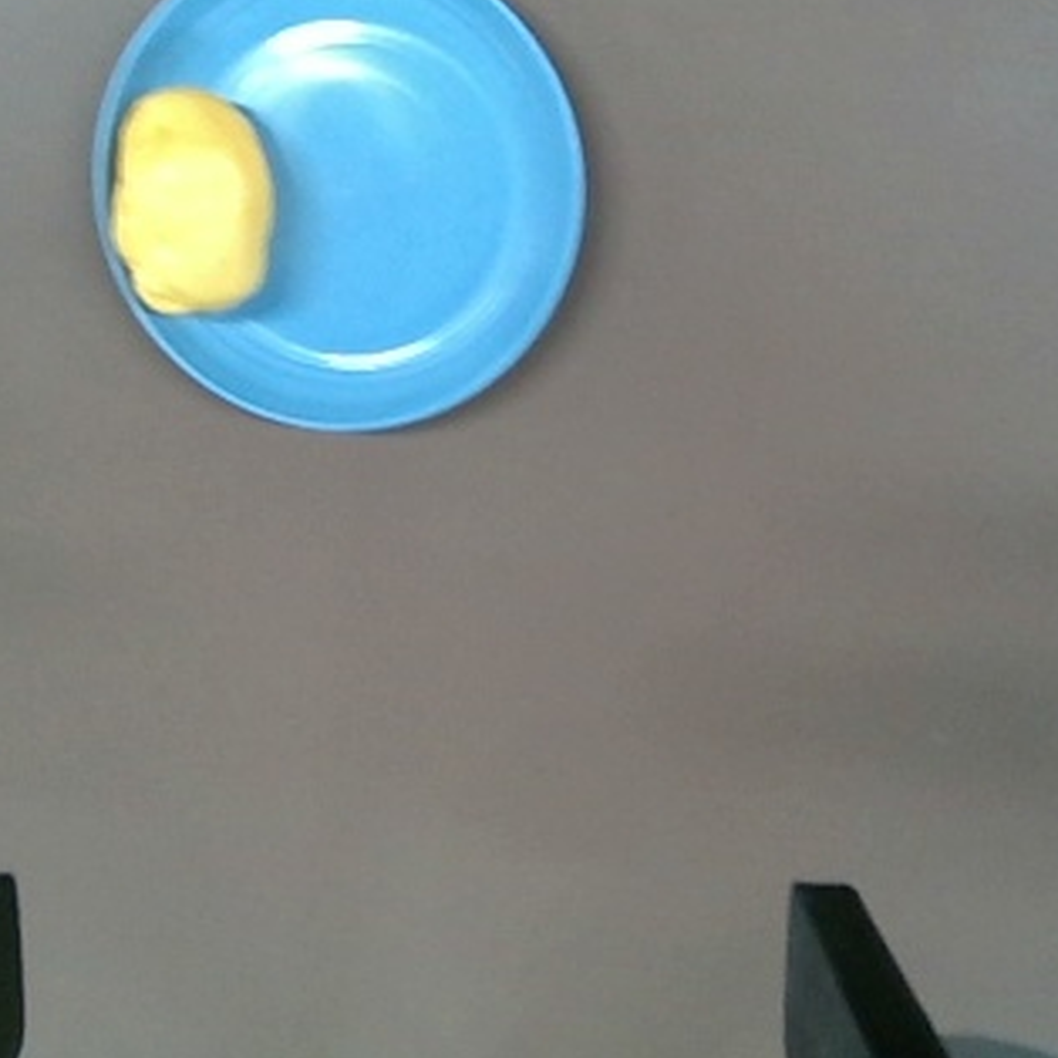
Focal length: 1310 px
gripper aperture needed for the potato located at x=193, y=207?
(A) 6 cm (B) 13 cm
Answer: A
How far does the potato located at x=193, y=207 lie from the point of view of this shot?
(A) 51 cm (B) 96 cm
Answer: A
